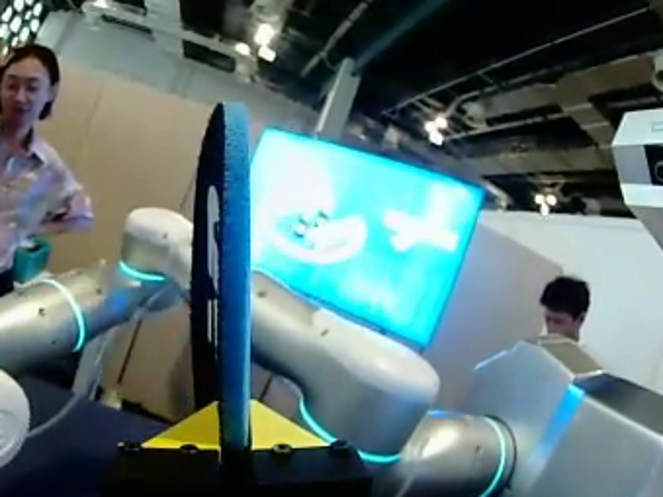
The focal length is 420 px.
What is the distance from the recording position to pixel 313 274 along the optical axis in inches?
68.83

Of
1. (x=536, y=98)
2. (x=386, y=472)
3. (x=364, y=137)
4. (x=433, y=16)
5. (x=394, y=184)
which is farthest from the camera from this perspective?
(x=364, y=137)

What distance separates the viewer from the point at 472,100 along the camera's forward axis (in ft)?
22.185

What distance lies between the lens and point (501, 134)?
7.372 m

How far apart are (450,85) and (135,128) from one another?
5.684 meters

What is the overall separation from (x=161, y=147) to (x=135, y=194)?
305mm

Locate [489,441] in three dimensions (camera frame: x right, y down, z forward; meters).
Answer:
(0.210, 0.235, 0.454)

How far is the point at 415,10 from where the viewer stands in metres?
4.906

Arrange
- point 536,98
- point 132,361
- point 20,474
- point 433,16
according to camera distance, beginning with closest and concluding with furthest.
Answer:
point 20,474 → point 132,361 → point 433,16 → point 536,98

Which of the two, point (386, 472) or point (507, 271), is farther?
point (507, 271)

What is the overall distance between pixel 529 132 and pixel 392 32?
3.230 metres

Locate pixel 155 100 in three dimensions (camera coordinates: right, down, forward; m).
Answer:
(-0.994, -0.872, 2.142)

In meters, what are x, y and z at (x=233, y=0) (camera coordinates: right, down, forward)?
(-1.466, -4.241, 6.026)

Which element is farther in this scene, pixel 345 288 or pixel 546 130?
pixel 546 130

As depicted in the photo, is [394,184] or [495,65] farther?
[495,65]

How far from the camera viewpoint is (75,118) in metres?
2.051

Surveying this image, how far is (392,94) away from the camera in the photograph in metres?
7.268

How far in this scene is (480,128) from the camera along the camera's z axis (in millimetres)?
7249

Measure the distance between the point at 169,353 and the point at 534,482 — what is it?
6.974 ft

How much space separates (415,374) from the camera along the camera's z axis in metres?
0.376

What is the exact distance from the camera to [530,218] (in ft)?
10.502

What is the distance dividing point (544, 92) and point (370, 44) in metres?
2.904

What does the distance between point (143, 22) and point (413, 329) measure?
7.956 metres
